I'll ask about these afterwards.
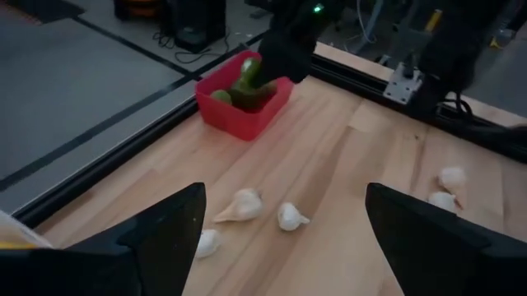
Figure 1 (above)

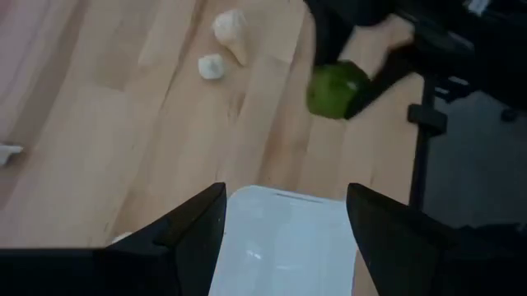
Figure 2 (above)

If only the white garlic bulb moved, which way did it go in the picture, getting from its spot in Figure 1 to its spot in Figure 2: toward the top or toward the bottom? toward the top
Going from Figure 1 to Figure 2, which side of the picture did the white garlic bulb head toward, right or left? left
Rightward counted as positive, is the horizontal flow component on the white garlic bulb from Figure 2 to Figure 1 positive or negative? positive
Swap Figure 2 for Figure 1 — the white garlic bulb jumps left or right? right
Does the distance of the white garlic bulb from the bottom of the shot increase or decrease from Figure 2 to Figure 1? decrease
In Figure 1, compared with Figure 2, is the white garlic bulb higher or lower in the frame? lower
